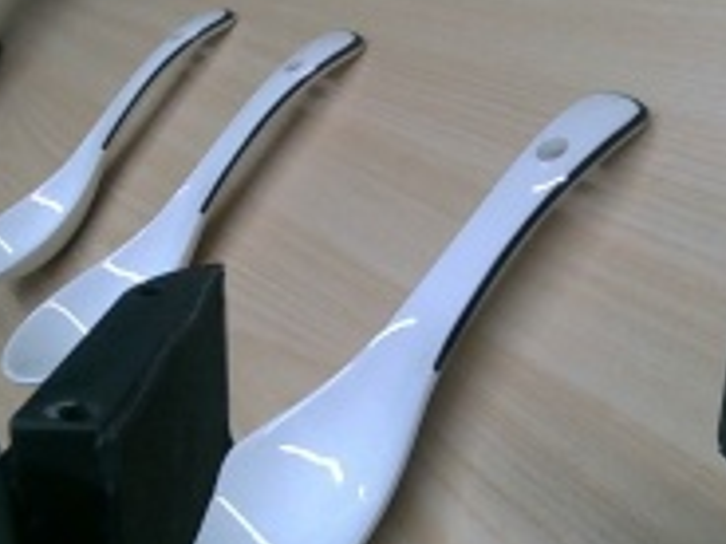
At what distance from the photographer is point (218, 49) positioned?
0.309m

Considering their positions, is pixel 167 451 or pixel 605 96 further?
pixel 605 96

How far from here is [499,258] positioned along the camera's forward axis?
0.165m

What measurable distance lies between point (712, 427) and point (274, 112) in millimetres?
152

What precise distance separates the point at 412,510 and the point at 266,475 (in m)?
0.030

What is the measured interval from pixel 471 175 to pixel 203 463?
119mm

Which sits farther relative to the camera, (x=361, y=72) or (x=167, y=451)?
(x=361, y=72)

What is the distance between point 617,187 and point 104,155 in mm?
194

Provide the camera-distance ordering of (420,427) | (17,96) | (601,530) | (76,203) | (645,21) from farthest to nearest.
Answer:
(17,96)
(76,203)
(645,21)
(420,427)
(601,530)

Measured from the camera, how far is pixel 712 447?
131 millimetres

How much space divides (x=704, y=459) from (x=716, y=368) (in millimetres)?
15

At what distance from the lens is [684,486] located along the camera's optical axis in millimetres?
131

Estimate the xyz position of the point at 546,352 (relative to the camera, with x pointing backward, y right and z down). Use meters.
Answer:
(-0.159, 0.034, 0.015)

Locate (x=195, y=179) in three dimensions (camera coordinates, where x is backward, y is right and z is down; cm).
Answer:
(-24.6, -4.7, -2.6)

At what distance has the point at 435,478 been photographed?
16.0cm

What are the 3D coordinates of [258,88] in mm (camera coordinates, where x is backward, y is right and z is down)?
(-252, -30, -54)

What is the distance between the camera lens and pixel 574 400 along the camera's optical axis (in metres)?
0.150

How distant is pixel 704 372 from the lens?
13.8 centimetres

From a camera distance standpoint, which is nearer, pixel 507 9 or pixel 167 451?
pixel 167 451

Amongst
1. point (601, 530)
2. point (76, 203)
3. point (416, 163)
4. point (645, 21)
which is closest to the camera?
point (601, 530)

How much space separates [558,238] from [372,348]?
4.3 centimetres

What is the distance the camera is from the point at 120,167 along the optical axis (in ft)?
1.011

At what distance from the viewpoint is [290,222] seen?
0.754ft
